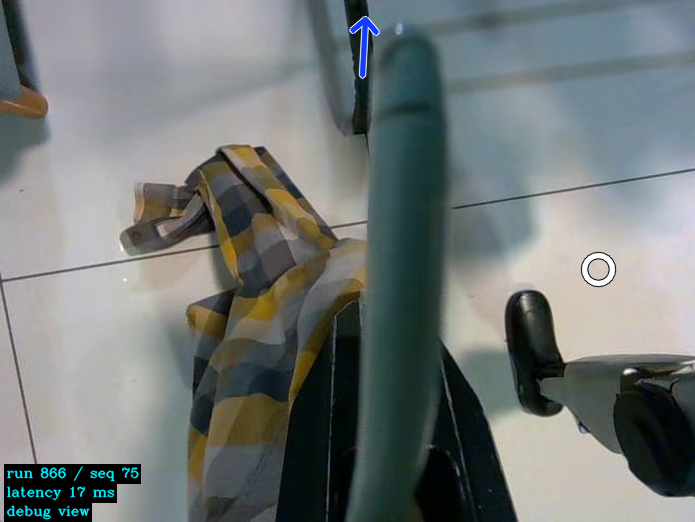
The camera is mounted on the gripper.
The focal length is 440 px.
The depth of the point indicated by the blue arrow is 52.8 centimetres.
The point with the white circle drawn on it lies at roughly 69.7 centimetres from the camera.
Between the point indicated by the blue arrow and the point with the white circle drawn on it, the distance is 51.3 centimetres.
